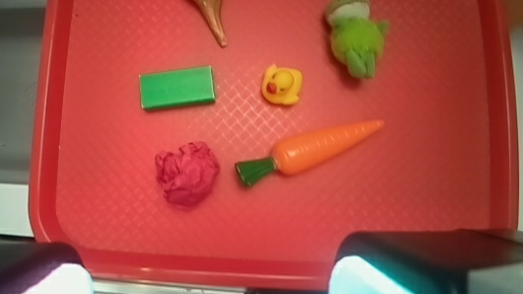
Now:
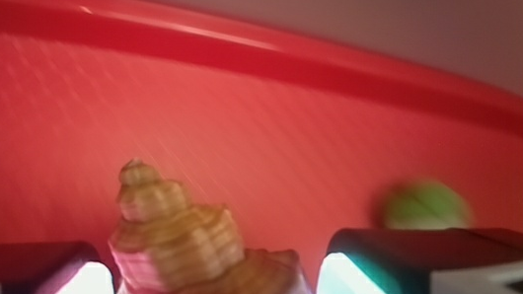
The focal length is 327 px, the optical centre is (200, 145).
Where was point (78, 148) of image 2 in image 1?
[166, 3]
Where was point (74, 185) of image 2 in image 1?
[166, 19]
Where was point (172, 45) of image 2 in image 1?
out of view
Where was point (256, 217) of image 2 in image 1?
[255, 26]
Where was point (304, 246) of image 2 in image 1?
[284, 39]
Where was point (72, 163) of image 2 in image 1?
[164, 10]
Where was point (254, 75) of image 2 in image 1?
out of view
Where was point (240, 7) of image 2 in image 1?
out of view
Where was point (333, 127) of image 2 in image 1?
out of view
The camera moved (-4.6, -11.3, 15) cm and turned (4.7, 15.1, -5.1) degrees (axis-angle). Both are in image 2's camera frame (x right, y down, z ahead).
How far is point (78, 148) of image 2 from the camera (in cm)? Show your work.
Same point in image 1: (166, 3)
Lens distortion: small
With the camera's turn undone = (166, 3) rotated by (-4.7, -15.1, 5.1) degrees = (89, 20)
Parallax in y = 20 − 148 = -128 px
Pixels from centre = 20 − 145 = -125 px
Depth = (focal length × move down − pixels from centre × move ahead) ÷ parallax = (327 × (-11.3) − (-125) × 15) ÷ (-128) = (-3695.1 − (-1875)) ÷ (-128) = -1820.1 ÷ (-128) = 14.2 cm
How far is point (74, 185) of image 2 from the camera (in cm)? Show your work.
Same point in image 1: (166, 19)
Lens distortion: small
With the camera's turn undone = (166, 19) rotated by (-4.7, -15.1, 5.1) degrees = (88, 36)
Parallax in y = 36 − 185 = -149 px
Pixels from centre = 36 − 145 = -109 px
Depth = (focal length × move down − pixels from centre × move ahead) ÷ parallax = (327 × (-11.3) − (-109) × 15) ÷ (-149) = (-3695.1 − (-1635)) ÷ (-149) = -2060.1 ÷ (-149) = 13.8 cm
